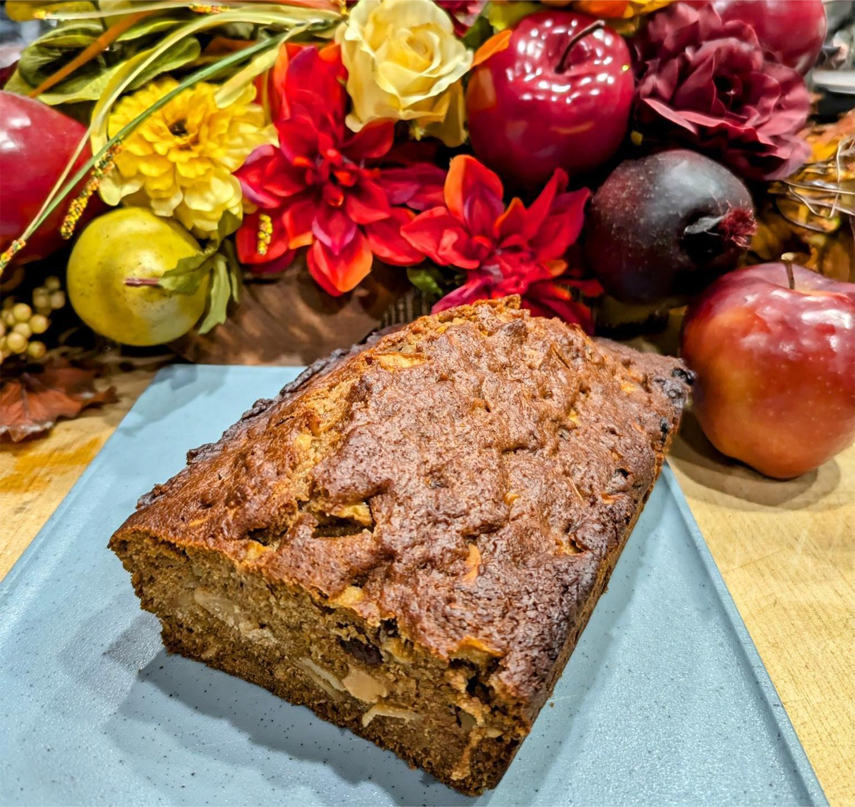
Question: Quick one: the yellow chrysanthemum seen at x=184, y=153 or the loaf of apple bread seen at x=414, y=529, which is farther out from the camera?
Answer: The farther one is the yellow chrysanthemum.

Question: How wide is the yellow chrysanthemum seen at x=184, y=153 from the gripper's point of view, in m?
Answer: About 0.076m across.

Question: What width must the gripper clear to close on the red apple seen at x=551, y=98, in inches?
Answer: 3.0in or so.

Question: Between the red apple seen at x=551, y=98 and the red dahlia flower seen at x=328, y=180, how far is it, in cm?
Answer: Looks like 10.2cm.

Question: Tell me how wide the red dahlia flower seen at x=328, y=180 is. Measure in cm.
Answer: Approximately 11.1cm.

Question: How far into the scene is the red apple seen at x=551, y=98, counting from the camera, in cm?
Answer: Looks like 40.4cm.

